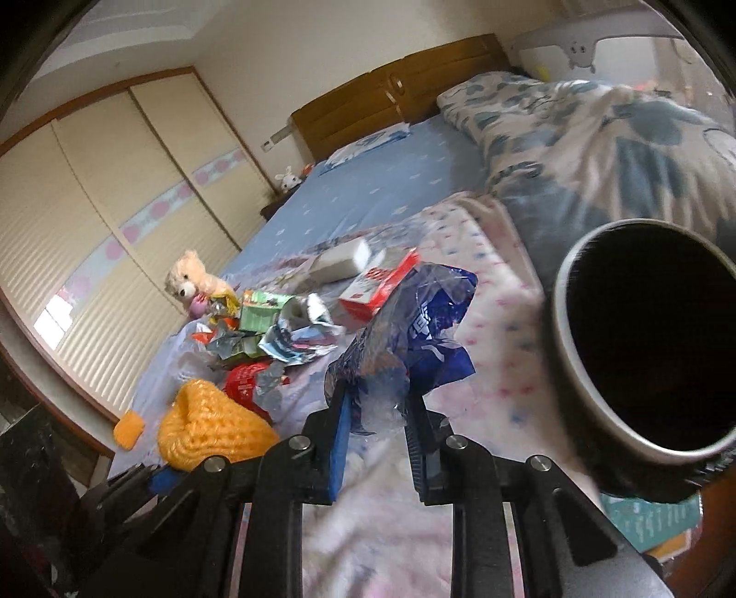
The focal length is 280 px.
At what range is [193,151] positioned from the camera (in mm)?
1617

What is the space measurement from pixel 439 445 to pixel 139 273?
1804 mm

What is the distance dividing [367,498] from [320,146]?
8.090 feet

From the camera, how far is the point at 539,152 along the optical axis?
32.6 centimetres

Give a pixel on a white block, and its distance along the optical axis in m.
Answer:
(343, 260), 0.360 m

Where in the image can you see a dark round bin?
(653, 350)

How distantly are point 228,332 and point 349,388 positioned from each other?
242 mm

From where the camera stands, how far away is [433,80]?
59.61 inches

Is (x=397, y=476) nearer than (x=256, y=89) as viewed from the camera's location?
Yes

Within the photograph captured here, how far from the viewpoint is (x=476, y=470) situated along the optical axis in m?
0.063

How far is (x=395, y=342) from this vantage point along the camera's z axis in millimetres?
108

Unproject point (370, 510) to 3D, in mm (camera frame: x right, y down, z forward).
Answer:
(-2, 124, 148)

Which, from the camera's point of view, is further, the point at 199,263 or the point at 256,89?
the point at 256,89

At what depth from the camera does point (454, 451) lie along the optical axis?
7.2 centimetres

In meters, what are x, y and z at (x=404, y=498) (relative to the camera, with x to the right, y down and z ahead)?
(0.018, 0.112, 0.146)

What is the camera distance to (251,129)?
2.017 metres

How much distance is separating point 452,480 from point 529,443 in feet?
0.334

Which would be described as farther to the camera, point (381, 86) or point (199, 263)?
point (381, 86)

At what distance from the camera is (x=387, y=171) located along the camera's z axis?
103.9 cm
